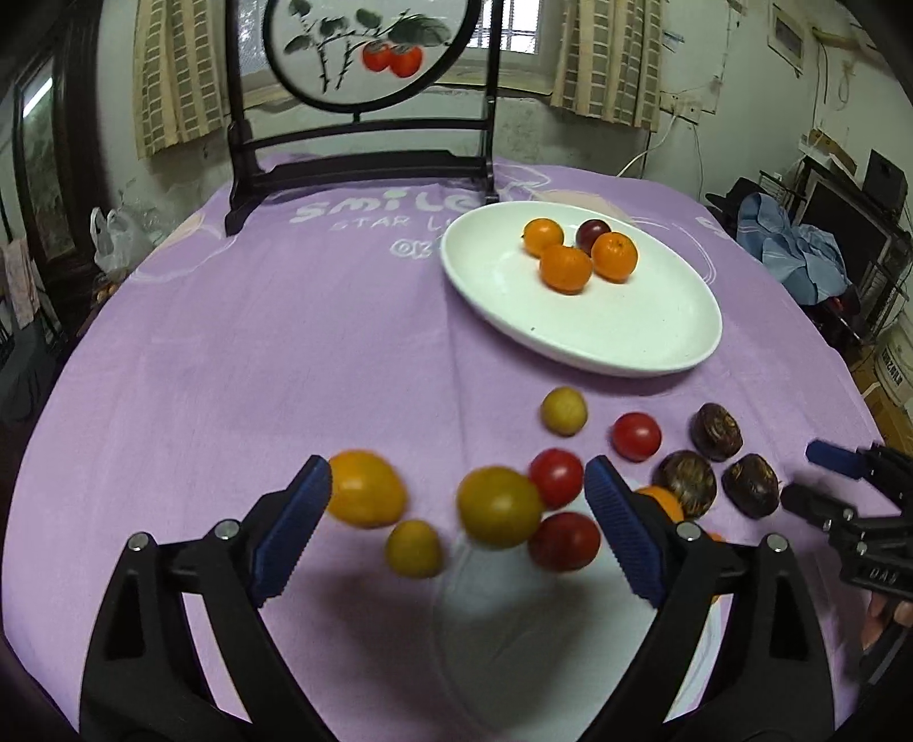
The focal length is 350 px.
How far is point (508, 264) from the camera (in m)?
0.309
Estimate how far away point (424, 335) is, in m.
0.243
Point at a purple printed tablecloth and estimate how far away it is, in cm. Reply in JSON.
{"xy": [240, 354], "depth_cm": 22.2}
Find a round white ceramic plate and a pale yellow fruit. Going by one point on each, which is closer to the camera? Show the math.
Round white ceramic plate: pixel (598, 337), depth: about 25.1 cm
Pale yellow fruit: pixel (564, 411), depth: about 18.4 cm
Compare the depths: 18.4 < 25.1
Answer: pale yellow fruit
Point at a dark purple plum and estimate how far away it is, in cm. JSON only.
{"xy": [592, 232], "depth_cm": 31.6}
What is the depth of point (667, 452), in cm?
18.8
